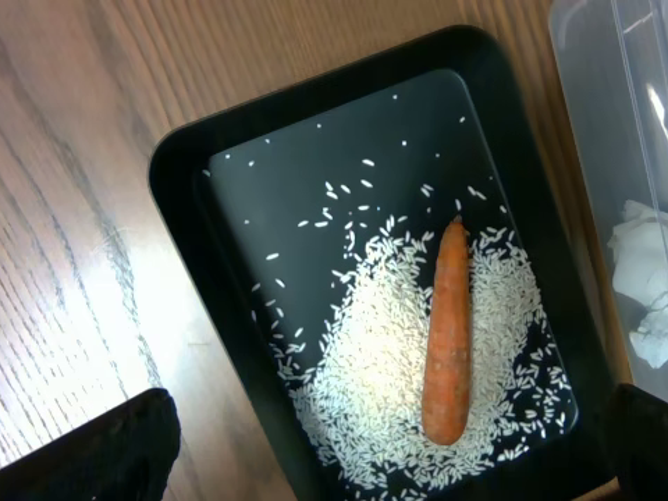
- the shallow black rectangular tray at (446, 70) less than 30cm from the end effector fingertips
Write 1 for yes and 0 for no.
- 1
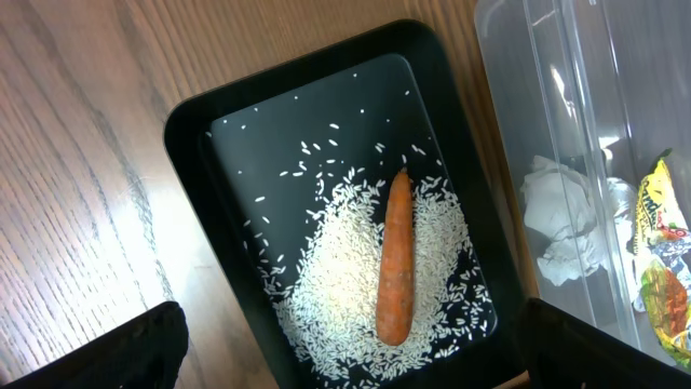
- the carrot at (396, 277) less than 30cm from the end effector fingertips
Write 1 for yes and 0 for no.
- 1
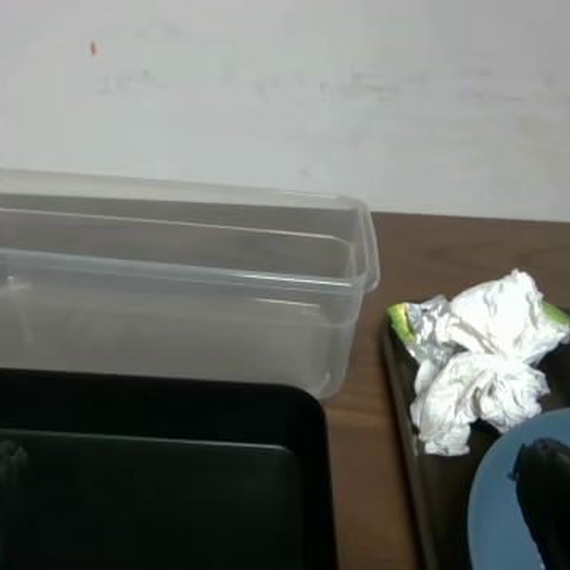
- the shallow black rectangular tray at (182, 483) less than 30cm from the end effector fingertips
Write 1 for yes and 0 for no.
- 1
